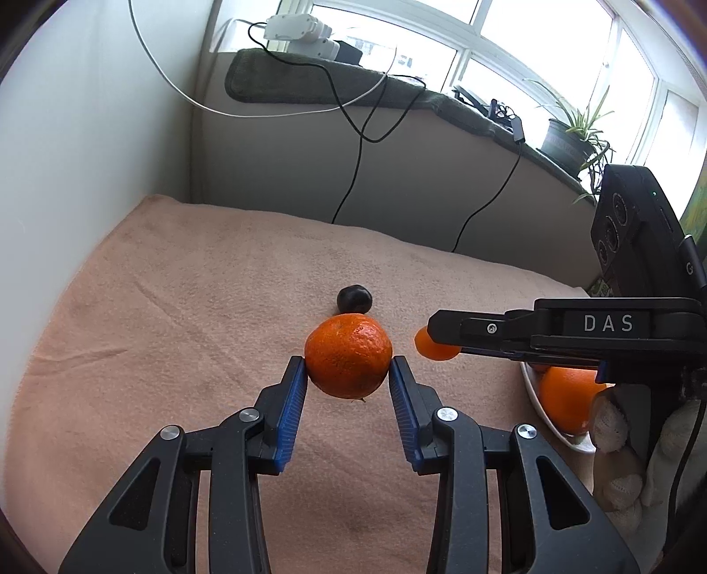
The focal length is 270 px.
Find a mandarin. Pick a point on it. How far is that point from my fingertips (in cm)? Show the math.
Where the fingertips would meet: pixel (347, 364), depth: about 13.1 cm
Mandarin: pixel (348, 356), depth: about 10.9 cm
Ahead = object depth - fingertip depth = 10.9 - 13.1 = -2.2 cm
Right of the fingertips: about 0.0 cm
Down from the fingertips: about -0.9 cm
Straight-line distance = sqrt(ahead^2 + right^2 + down^2) = sqrt((-2.2)^2 + 0.0^2 + (-0.9)^2) = 2.4 cm
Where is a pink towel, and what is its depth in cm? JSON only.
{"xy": [177, 309], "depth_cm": 17.8}
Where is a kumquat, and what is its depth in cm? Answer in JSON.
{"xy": [435, 347], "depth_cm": 14.8}
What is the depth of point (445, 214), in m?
0.455
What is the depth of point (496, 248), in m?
0.518
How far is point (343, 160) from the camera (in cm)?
38.2
